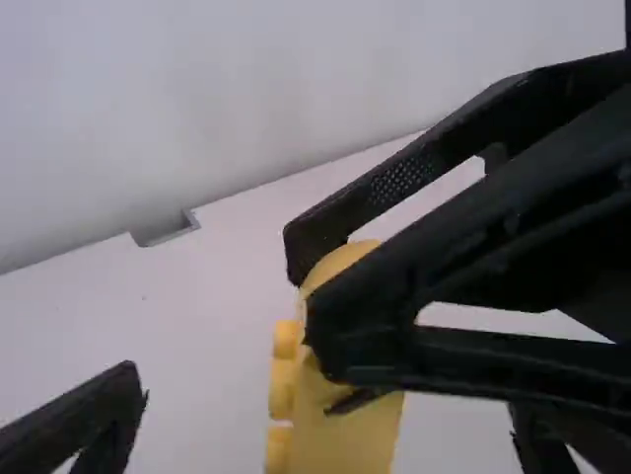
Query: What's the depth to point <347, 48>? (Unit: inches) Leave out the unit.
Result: 18.3
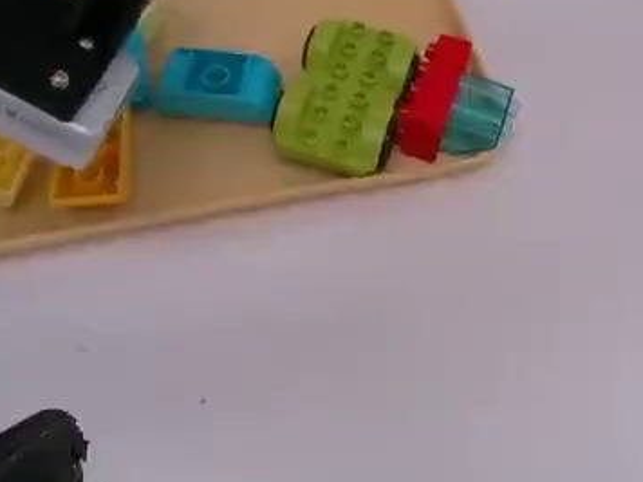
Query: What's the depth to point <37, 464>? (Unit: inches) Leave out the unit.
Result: 3.6
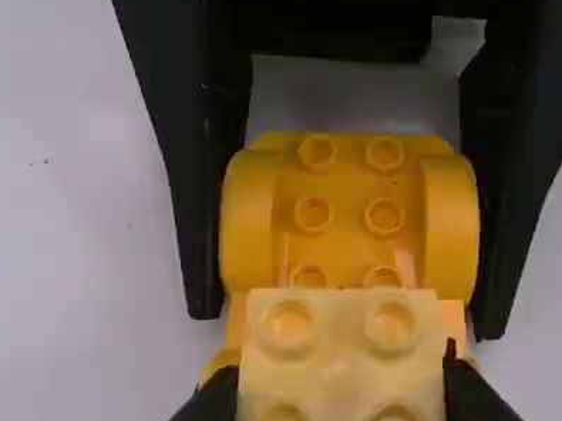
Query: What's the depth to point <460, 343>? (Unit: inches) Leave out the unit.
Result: 4.3
